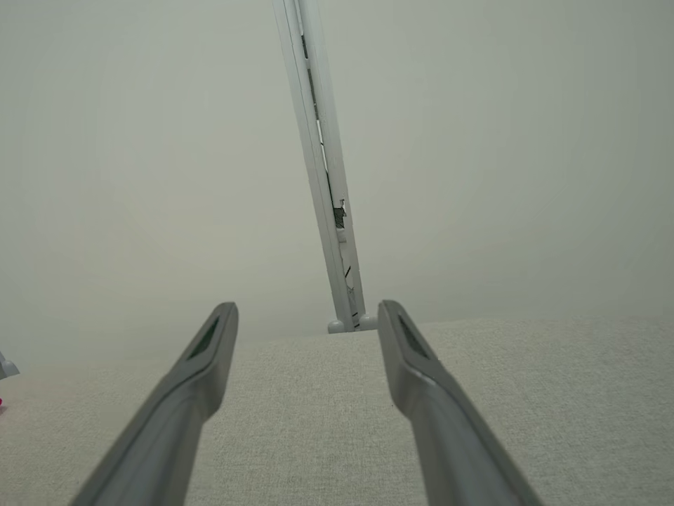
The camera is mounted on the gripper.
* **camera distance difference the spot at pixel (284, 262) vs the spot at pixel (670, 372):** 16.0 in.
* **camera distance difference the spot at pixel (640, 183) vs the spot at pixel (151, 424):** 22.6 in.
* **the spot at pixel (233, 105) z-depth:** 24.9 in.
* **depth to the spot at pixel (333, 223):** 27.8 in.
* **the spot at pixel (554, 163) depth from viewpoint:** 25.1 in.
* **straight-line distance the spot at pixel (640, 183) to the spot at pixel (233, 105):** 28.9 in.
